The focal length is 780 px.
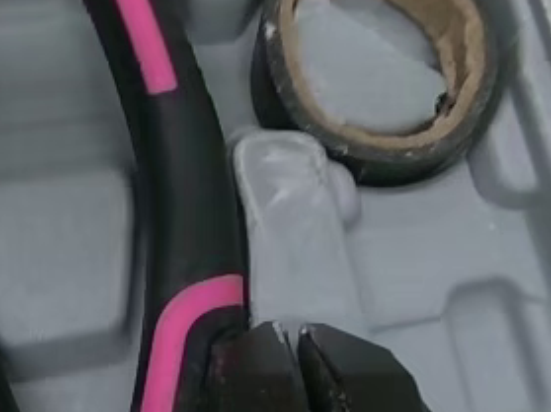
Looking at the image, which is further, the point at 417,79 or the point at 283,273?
the point at 417,79

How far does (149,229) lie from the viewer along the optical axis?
108 millimetres

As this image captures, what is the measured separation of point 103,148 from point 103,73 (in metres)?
0.014

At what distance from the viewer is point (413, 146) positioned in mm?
125

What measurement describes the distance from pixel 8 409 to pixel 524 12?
0.343 feet

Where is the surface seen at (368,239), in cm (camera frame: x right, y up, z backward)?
(1.5, -0.6, -12.6)

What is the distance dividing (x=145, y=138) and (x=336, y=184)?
31 millimetres

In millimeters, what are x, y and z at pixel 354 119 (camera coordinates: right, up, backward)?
(13, 14, -129)

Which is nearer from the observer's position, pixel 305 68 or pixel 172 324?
pixel 172 324

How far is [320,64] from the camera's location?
0.130m

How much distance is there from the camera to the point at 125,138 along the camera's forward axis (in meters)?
0.125

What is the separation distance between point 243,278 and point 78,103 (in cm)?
4.3

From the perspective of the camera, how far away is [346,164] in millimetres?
125

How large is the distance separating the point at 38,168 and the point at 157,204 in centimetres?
2.6

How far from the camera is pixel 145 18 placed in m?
0.114

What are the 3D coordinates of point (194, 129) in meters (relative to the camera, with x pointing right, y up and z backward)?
(-0.012, 0.011, -0.110)

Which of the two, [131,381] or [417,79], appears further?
[417,79]

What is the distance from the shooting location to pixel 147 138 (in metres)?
0.110

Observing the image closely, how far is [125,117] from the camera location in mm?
116

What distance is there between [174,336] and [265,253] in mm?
20

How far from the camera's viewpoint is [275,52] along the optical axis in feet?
0.411
